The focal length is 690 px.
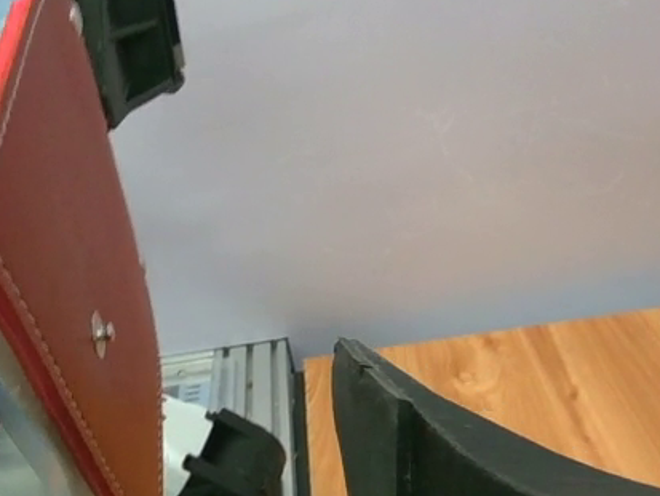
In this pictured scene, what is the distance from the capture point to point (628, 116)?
0.738 metres

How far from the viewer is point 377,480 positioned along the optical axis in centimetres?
11.5

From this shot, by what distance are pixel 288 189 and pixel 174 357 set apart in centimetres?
26.7

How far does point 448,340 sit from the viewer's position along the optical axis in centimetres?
80.9

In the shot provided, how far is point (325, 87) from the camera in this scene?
69.5 cm

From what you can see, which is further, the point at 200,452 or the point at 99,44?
the point at 200,452

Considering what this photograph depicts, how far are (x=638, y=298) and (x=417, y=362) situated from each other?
26.1 centimetres

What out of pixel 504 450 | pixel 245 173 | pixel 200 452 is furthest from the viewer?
pixel 245 173

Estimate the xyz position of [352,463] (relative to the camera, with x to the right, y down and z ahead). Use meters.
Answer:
(0.004, 0.041, 0.134)

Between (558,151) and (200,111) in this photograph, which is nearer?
(200,111)

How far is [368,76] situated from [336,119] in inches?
2.04

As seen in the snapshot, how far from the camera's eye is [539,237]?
2.611 ft

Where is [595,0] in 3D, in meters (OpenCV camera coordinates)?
(0.233, -0.223, 0.681)

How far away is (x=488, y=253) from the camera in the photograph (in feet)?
2.626

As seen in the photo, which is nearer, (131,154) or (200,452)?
(200,452)

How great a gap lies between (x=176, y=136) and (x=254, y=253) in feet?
0.532

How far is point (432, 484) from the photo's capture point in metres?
0.091

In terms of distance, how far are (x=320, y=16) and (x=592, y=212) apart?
35.4 cm

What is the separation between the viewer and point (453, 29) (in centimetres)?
68.0

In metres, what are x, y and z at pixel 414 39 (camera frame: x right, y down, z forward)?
(0.076, -0.197, 0.681)

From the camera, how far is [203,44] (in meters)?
0.661

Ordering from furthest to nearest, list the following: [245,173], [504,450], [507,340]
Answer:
[507,340] → [245,173] → [504,450]

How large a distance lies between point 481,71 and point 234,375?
1.369ft
